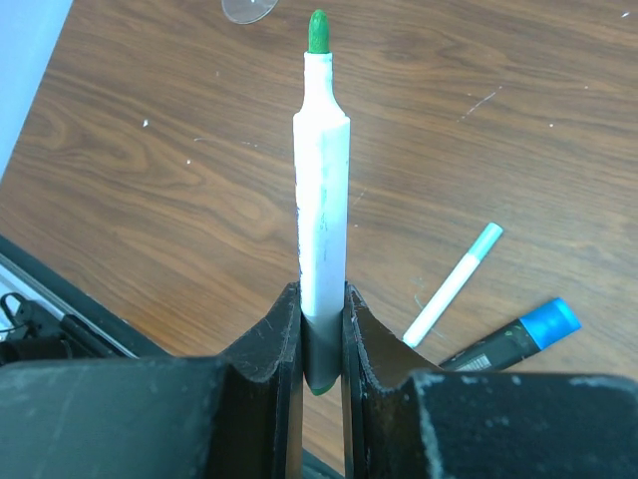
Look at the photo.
Tell me if the white pen at [323, 190] is nearer to the camera than 7 cm.
Answer:
Nope.
Does the camera see the black marker at [493, 346] at a greater distance than the spot at [190, 105]?
Answer:
Nope.
In this picture, how far from the camera is the spot at [586, 163]? (Unit: centimeters) A rough figure will do.
Answer:
30
Quick one: depth of the spot at [201, 332]? (Unit: centimeters) A rough figure will do.
Answer:
40
What distance is there between the spot at [395, 156] and the black marker at [493, 346]? (Unit: centimeters) A rough figure will do.
Answer:
18
depth of the spot at [100, 179]
(Unit: centimeters) A rough figure will do.
Answer:
48
How far away does the spot at [203, 272] sit from the point where this was shot? (Unit: centimeters) A rough figure will do.
Answer:
41
